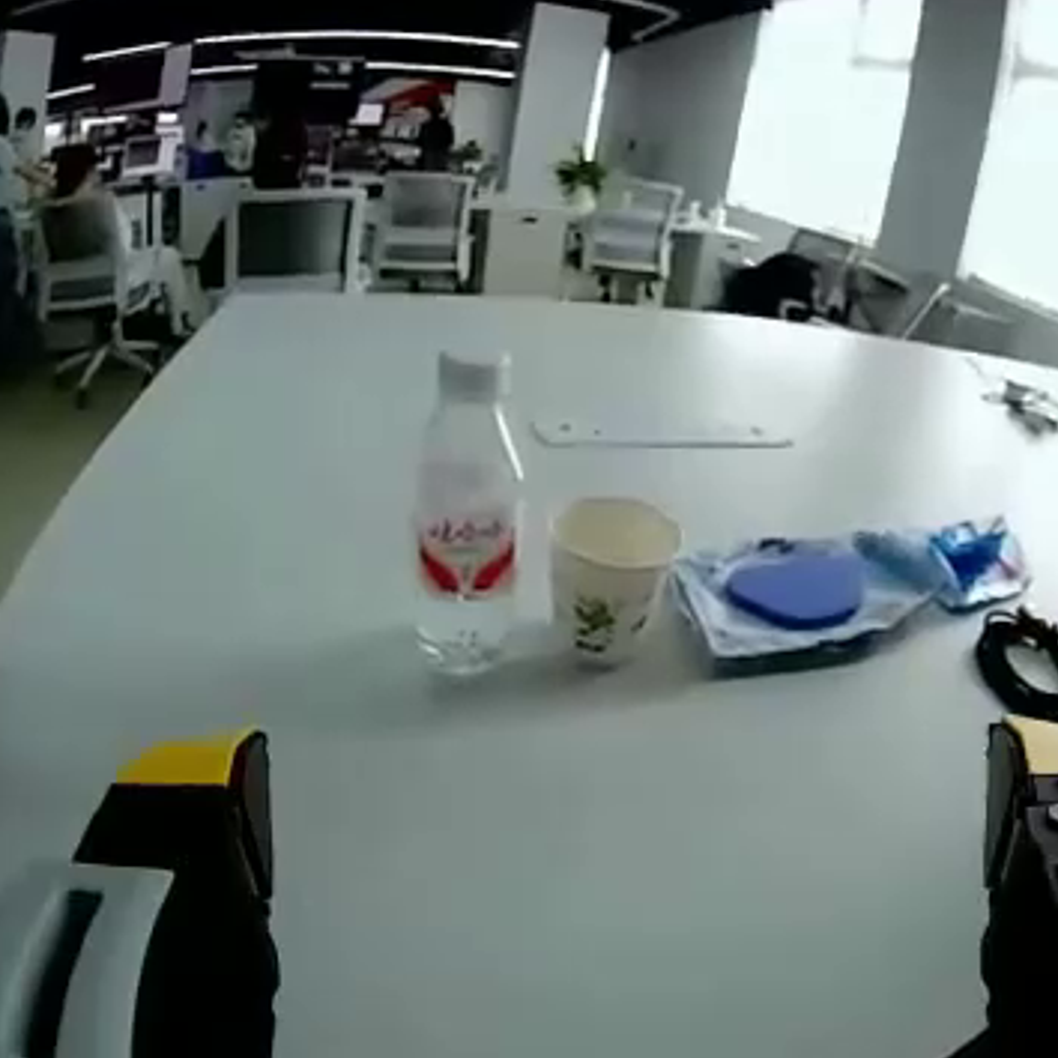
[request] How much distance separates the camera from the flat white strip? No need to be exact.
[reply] 0.67 m
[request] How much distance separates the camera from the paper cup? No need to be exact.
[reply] 0.32 m
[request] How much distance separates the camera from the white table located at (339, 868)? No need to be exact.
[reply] 0.21 m
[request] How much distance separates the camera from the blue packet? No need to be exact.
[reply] 0.48 m
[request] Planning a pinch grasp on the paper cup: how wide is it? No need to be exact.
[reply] 0.06 m
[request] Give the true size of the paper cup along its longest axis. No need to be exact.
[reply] 0.09 m
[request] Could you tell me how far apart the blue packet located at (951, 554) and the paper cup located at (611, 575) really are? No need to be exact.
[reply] 0.33 m
